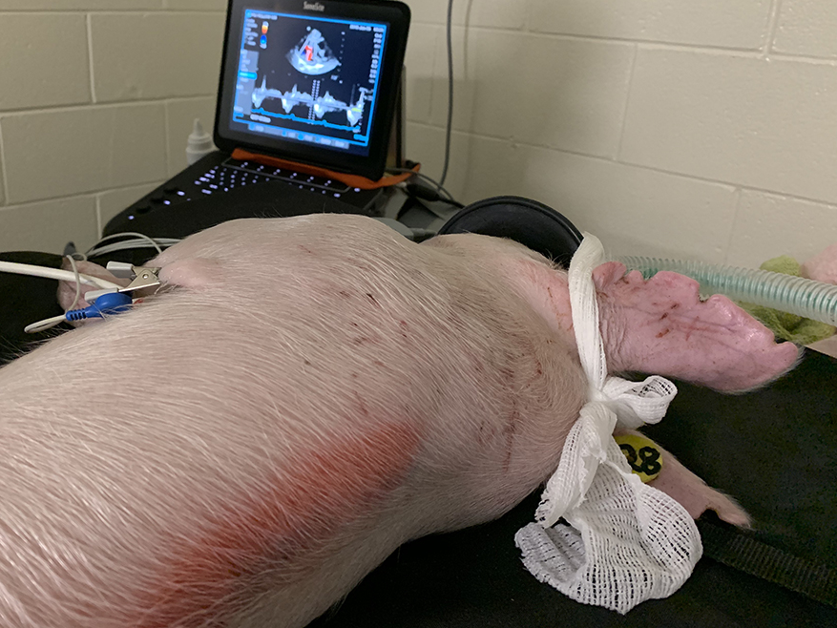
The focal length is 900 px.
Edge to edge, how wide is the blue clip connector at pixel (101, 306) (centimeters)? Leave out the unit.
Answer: 1.7
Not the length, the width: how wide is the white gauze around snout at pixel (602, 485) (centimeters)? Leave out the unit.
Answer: 12.4
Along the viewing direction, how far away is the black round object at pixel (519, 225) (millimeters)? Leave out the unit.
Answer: 1032
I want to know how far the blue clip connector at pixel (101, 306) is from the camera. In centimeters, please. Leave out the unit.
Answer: 78.0
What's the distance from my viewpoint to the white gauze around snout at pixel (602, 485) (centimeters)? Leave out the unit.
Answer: 81.9
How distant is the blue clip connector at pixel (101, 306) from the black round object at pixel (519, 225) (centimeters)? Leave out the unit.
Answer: 49.5
